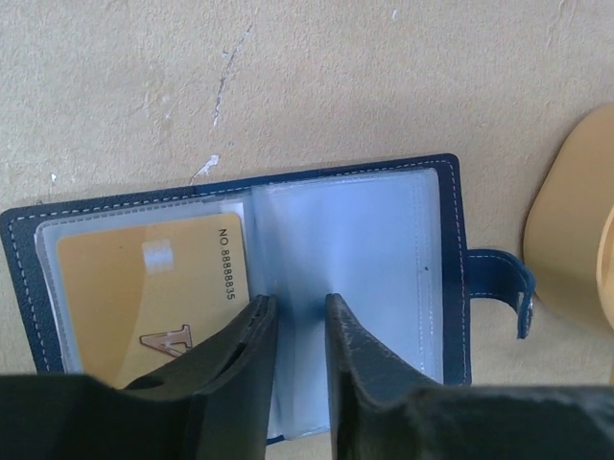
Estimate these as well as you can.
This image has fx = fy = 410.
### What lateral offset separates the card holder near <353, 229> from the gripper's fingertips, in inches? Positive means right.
0.8

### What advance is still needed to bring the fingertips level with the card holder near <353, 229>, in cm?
2.2

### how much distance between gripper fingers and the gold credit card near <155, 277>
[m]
0.051

